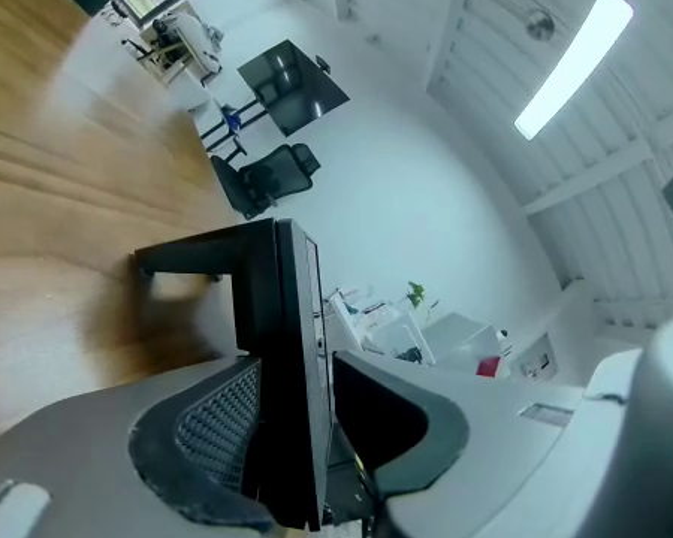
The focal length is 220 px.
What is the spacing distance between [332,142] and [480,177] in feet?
4.70

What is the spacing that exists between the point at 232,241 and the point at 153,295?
0.228 ft

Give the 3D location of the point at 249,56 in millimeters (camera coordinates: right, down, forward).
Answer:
(-999, -2747, 1988)

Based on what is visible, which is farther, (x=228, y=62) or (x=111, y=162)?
(x=228, y=62)

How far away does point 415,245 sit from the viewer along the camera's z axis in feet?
6.23

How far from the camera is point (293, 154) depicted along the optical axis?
5.699ft

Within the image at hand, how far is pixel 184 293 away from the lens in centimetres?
13.8

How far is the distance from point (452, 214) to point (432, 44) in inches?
60.82

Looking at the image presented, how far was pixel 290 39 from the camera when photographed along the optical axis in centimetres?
198.6

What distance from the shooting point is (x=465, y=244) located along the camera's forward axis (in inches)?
74.30

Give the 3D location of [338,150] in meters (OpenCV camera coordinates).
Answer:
(0.054, -1.096, 1.936)

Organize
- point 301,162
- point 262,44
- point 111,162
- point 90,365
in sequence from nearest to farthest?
point 90,365
point 111,162
point 301,162
point 262,44

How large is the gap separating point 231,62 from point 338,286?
3.13 m

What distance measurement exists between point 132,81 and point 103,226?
9.85 inches

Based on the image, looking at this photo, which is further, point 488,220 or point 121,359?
point 488,220

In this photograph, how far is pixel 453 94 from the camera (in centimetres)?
187.2

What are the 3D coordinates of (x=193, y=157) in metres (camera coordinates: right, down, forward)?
(-0.206, -0.163, 0.262)

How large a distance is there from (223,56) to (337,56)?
1612 millimetres

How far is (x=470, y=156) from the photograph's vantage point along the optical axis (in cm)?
192.0

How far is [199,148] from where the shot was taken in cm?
30.1

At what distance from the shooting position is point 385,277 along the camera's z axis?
1897 mm

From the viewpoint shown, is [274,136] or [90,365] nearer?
[90,365]

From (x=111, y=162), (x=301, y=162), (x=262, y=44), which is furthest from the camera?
(x=262, y=44)
